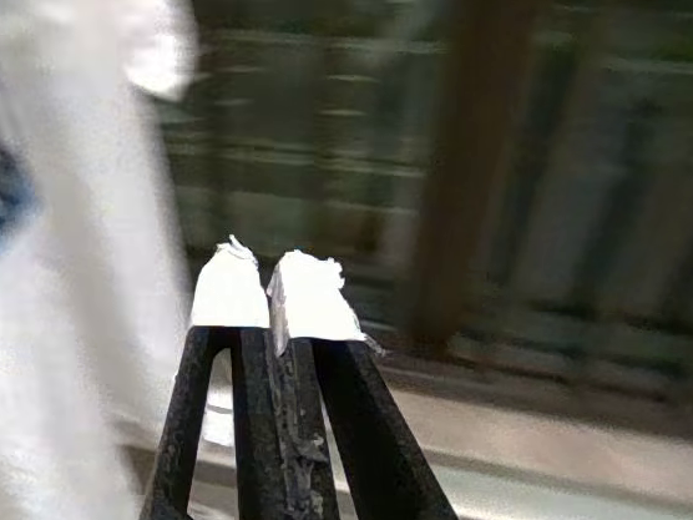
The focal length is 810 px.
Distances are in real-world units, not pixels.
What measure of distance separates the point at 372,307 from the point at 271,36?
45.0 centimetres

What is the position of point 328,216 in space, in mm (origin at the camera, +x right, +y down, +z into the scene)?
(-29, -55, 1100)

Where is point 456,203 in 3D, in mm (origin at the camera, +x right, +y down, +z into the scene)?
(129, -65, 1035)

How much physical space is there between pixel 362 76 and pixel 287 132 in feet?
0.409

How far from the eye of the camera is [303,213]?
110.2 cm

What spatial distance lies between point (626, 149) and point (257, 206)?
0.453 metres

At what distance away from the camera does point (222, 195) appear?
43.30 inches

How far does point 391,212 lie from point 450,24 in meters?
0.277

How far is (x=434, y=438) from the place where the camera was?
3.901 ft

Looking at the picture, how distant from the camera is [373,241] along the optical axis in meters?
1.121

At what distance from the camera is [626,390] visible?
120.5 cm

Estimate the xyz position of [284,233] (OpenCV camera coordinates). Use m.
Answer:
(-0.091, -0.034, 1.133)

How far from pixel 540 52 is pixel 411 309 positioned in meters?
0.420

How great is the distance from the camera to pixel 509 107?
0.930 meters

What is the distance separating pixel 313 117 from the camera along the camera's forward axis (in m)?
0.991

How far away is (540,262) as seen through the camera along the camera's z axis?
1085mm

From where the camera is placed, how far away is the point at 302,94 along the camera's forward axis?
970 mm

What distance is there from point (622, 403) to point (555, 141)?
44.0cm
